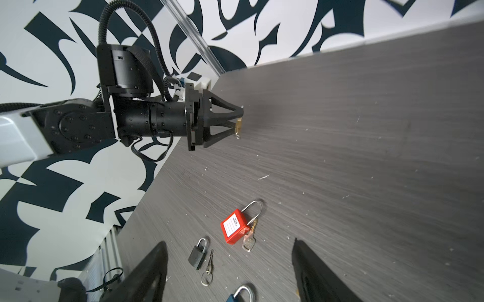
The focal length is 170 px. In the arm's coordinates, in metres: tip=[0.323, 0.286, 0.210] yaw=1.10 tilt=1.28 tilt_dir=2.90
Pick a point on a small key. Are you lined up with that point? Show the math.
Small key: pixel (249, 240)
Going straight down, the gripper lands at: (322, 285)
Offset right in the image ≈ -0.098 m
Offset up in the image ≈ 0.066 m
Image right, in the arm's axes = (cos(yaw), sin(yaw)) = (cos(1.10), sin(1.10)) = (0.454, 0.891)
Image up, in the arm's axes = (-sin(yaw), cos(yaw)) = (-0.891, 0.454)
Move = offset right × image right + offset up × image up = -0.098 × (0.454, 0.891) + 0.066 × (-0.891, 0.454) = (-0.103, -0.057) m
Target = tip + move = (0.323, 0.286) + (-0.103, -0.057) = (0.220, 0.229) m
Distance to move = √((-0.103)² + (-0.057)²) = 0.118 m
Lined up (within 0.02 m)? 0.118 ≥ 0.02, so no
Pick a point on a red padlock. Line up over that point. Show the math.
Red padlock: pixel (234, 225)
Going straight down, the gripper lands at: (322, 285)
Offset right in the image ≈ -0.116 m
Offset up in the image ≈ 0.088 m
Image right, in the arm's axes = (cos(yaw), sin(yaw)) = (cos(1.10), sin(1.10)) = (0.454, 0.891)
Image up, in the arm's axes = (-sin(yaw), cos(yaw)) = (-0.891, 0.454)
Move = offset right × image right + offset up × image up = -0.116 × (0.454, 0.891) + 0.088 × (-0.891, 0.454) = (-0.131, -0.063) m
Target = tip + move = (0.323, 0.286) + (-0.131, -0.063) = (0.192, 0.223) m
Distance to move = √((-0.131)² + (-0.063)²) = 0.145 m
Lined up before the move (within 0.02 m)? 0.145 ≥ 0.02, so no
